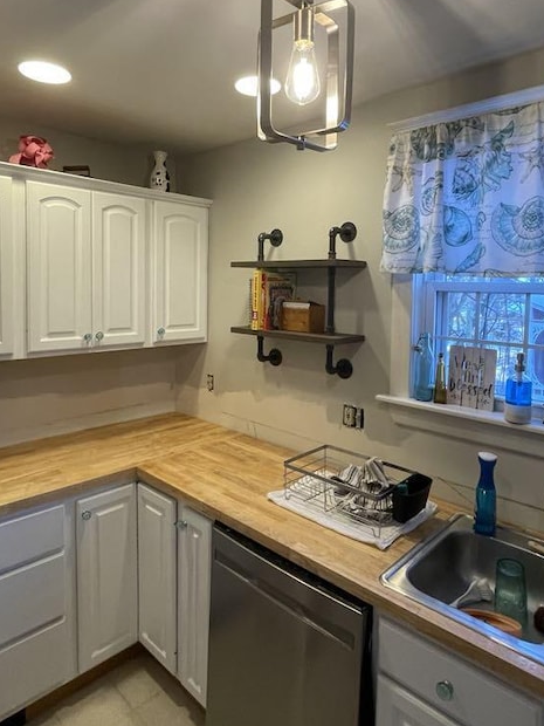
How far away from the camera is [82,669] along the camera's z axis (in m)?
2.02

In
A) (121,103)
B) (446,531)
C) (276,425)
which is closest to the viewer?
(446,531)

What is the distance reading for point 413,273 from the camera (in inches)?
70.3

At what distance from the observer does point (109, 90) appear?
178cm

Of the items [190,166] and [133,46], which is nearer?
[133,46]

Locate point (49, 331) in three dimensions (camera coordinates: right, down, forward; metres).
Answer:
(-0.97, -0.14, 2.06)

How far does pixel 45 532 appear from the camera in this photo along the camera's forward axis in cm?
183

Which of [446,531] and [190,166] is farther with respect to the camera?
[190,166]

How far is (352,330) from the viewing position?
2044 millimetres

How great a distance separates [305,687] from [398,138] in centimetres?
183

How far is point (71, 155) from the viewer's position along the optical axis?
233 cm

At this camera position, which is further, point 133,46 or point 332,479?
point 332,479

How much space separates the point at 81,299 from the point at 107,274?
6.7 inches

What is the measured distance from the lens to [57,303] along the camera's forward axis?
6.78 ft

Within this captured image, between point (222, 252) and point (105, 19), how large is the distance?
1354mm

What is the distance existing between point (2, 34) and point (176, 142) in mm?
1162

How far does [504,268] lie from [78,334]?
1.75 m

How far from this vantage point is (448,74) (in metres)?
1.64

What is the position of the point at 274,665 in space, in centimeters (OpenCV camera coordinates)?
(0, 90, 154)

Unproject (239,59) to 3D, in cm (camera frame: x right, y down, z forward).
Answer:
(-11, -102, 151)

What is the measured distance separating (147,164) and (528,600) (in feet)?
8.42

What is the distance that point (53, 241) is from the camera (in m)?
2.01

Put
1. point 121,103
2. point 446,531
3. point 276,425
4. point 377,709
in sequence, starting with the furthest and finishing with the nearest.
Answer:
1. point 276,425
2. point 121,103
3. point 446,531
4. point 377,709
